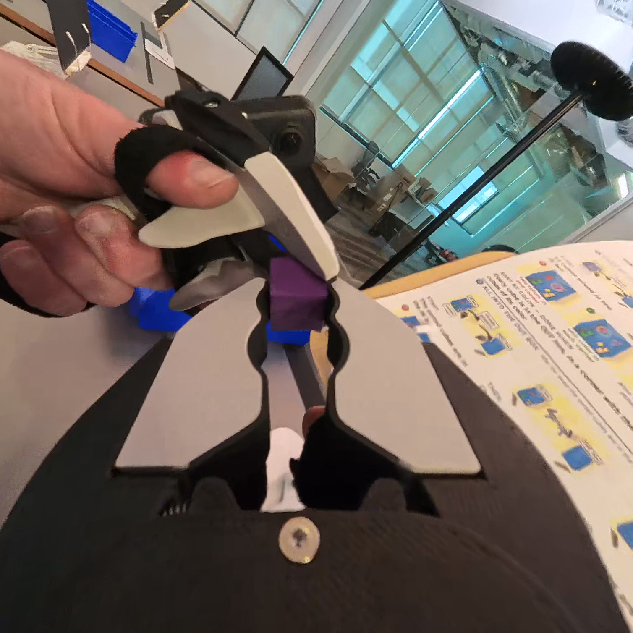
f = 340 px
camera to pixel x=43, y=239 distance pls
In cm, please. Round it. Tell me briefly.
It's about 13 cm away.
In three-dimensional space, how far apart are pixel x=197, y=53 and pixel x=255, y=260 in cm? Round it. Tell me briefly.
536 cm
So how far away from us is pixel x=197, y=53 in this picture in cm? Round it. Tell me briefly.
It's about 409 cm away.
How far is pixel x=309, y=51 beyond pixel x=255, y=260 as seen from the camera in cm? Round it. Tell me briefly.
Just about 438 cm.
